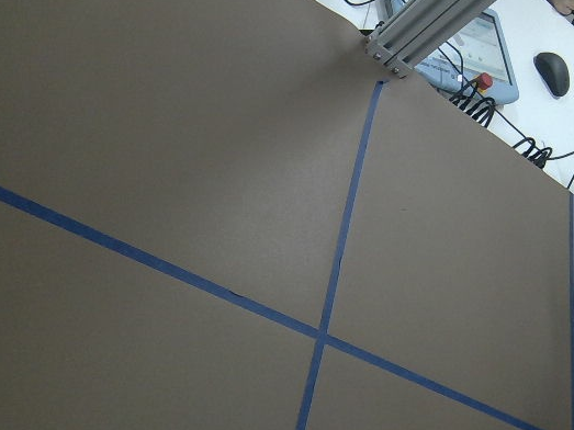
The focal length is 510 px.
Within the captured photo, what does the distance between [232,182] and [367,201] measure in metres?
0.165

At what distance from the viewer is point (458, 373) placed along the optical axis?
556 millimetres

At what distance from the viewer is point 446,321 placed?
0.574 m

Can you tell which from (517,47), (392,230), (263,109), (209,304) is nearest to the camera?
(209,304)

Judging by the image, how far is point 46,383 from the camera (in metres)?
0.361

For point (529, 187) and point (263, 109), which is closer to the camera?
point (263, 109)

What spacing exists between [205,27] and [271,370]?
35.2 centimetres

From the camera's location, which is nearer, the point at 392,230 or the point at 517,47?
the point at 392,230

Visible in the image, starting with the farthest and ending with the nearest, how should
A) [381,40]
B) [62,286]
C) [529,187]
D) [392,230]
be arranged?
[529,187] > [381,40] > [392,230] > [62,286]

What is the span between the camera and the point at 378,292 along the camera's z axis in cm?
53.9

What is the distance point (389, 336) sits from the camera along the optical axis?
0.526 m

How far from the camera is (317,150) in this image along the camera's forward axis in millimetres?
563

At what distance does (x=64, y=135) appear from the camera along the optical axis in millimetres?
428

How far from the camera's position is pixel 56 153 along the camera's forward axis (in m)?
0.420

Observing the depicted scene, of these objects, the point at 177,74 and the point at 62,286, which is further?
the point at 177,74

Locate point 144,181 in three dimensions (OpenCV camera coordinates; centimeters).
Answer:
(-12.3, -2.9, 45.0)

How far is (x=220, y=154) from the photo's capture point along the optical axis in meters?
0.498

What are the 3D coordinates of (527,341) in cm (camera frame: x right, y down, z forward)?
(30.6, 16.2, 63.3)

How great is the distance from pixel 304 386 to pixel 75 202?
9.88 inches

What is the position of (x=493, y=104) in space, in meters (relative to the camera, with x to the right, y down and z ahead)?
(0.333, -0.178, 0.813)

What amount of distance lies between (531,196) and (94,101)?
0.613m

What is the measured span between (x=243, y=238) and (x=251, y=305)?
63 millimetres

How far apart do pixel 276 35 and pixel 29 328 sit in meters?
0.399
